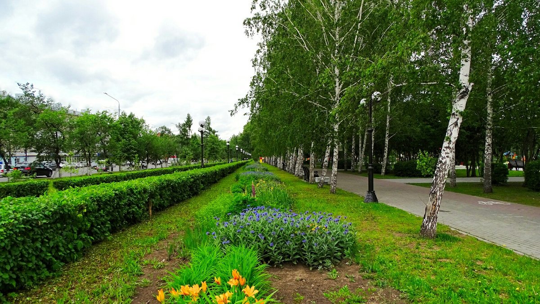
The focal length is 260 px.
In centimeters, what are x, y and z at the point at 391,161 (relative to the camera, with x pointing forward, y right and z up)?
(4112, 1928, -147)

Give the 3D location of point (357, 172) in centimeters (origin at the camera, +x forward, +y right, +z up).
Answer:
(3170, 1073, -245)

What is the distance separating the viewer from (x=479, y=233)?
18.6ft

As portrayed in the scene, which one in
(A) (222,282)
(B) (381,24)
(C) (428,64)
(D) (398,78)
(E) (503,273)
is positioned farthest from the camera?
(B) (381,24)

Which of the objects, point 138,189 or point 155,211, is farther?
point 155,211

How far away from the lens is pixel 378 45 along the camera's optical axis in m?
11.6

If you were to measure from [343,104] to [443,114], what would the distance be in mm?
15623

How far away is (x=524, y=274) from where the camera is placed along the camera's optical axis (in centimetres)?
346

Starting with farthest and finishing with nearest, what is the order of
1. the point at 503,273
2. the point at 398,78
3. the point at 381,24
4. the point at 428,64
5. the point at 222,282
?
the point at 381,24 → the point at 398,78 → the point at 428,64 → the point at 503,273 → the point at 222,282

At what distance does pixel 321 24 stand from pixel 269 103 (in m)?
5.00

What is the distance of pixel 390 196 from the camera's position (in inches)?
453

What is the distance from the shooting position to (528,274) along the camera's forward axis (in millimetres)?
3479

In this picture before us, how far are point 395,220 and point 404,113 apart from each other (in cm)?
2000

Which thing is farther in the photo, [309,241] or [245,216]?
[245,216]

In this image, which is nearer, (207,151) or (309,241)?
(309,241)

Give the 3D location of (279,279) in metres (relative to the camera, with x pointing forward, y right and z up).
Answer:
(3.35, 0.13, -1.66)

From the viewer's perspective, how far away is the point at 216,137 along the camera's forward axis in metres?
56.1

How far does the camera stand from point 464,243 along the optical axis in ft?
15.8

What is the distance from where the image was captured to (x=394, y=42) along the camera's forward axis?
813 centimetres

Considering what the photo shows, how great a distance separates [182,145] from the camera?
60.6 m

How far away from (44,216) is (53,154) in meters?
26.5

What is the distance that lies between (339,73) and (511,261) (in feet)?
30.0

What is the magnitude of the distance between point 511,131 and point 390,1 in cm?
1063
